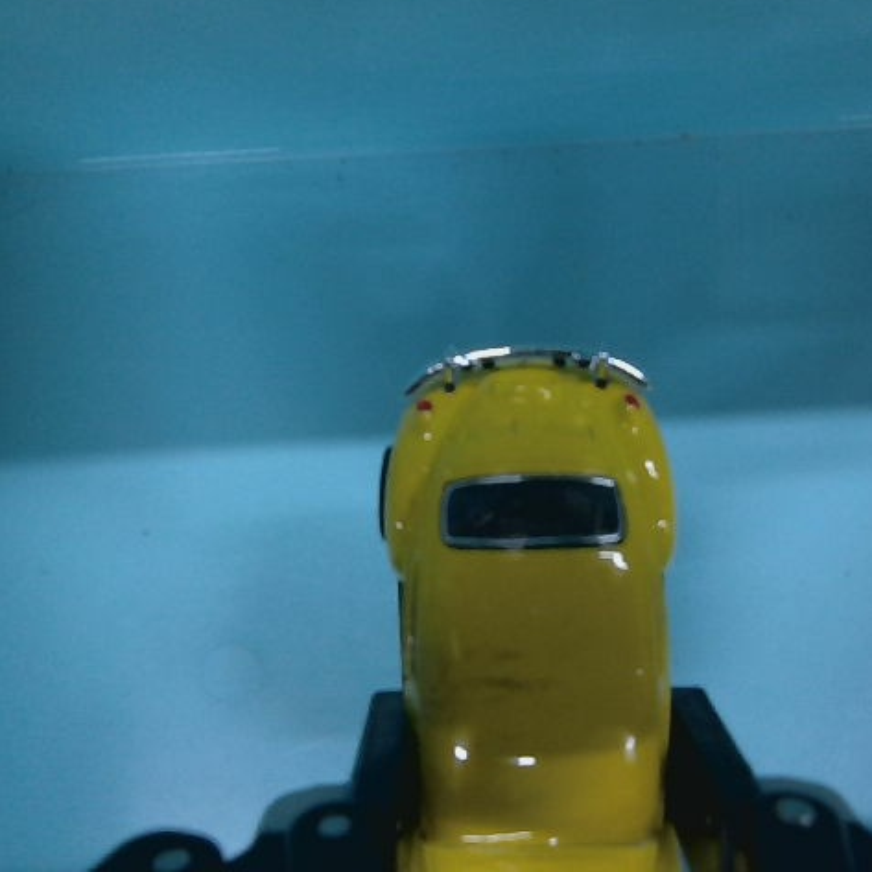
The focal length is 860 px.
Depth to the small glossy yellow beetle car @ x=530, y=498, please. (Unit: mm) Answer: 133
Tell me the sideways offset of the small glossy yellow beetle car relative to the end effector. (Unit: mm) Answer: 3 left
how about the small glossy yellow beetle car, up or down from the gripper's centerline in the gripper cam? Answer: up
